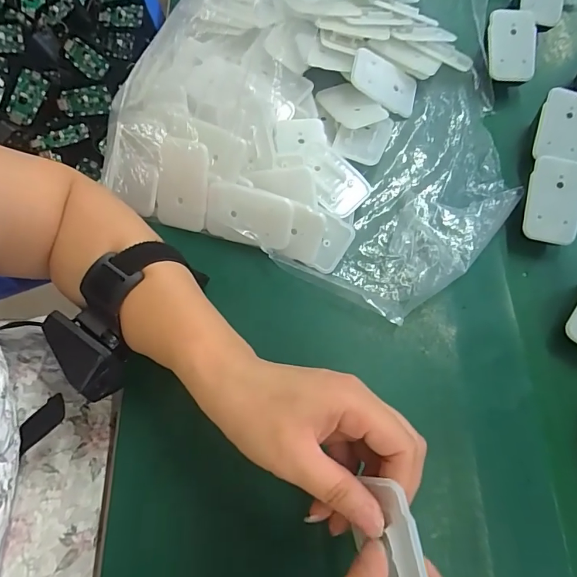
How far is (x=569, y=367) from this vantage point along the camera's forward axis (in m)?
0.32

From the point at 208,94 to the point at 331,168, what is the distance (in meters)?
0.12

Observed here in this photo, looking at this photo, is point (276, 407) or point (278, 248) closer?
point (276, 407)

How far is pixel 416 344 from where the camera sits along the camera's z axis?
31.5 cm

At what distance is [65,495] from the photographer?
0.958 ft

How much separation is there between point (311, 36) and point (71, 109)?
0.32m

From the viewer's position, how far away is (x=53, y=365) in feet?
1.17

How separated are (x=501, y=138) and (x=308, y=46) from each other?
0.642 ft

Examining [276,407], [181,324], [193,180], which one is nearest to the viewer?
[276,407]

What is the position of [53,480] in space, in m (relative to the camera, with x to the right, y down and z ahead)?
(-0.162, 0.133, 0.291)

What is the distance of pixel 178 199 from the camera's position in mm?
334

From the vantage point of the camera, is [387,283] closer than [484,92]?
Yes

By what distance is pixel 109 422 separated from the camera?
0.34 meters

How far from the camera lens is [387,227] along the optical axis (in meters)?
0.34

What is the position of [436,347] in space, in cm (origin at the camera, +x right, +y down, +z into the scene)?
(11.1, 4.4, 31.2)

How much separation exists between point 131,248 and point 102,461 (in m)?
0.17

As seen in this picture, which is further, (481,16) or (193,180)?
(481,16)

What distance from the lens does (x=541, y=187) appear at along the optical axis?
1.081ft

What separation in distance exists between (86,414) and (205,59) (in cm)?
30.9

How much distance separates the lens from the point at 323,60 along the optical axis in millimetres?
368

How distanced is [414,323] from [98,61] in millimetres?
497

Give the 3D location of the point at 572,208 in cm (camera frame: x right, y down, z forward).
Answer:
(22.3, -6.3, 32.5)

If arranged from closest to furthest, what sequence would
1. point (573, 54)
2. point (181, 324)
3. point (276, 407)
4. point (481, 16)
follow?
point (276, 407) < point (181, 324) < point (481, 16) < point (573, 54)
